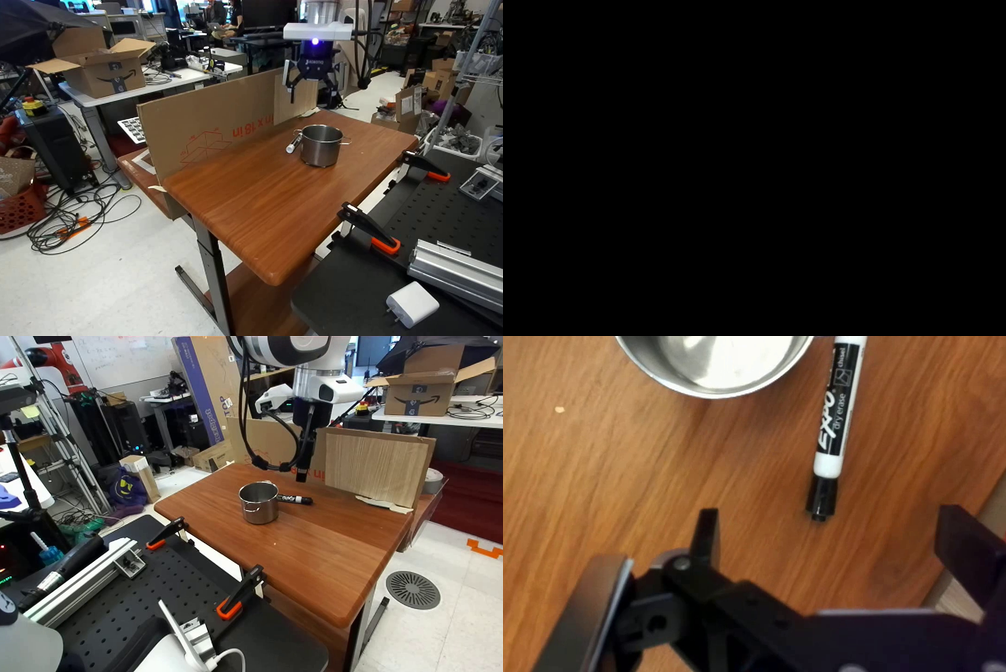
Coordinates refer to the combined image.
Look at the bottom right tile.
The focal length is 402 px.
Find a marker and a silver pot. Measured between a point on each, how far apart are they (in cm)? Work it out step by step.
Marker: pixel (841, 403), depth ≈ 23.0 cm
Silver pot: pixel (733, 358), depth ≈ 23.5 cm
Difference in the image plane ≈ 6.8 cm
Depth difference = 23.5 − 23.0 = 0.5 cm
Distance = √(difference in the image plane² + depth difference²) = √(6.8² + 0.5²) = 6.8 cm
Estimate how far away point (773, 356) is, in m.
0.234
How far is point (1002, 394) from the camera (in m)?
0.241
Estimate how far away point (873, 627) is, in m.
0.091
